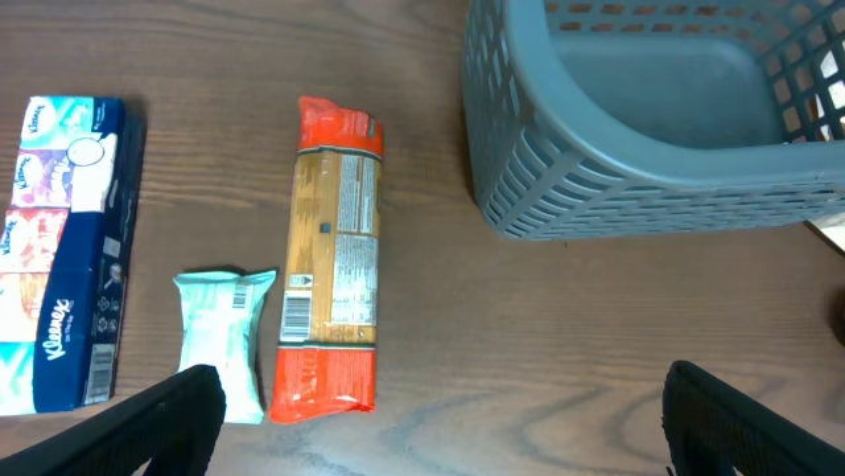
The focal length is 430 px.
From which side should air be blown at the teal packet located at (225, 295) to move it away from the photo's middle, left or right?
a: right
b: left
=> a
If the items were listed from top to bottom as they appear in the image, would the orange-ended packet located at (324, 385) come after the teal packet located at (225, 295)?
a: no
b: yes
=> b
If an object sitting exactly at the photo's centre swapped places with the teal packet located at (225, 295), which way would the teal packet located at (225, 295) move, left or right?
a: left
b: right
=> b
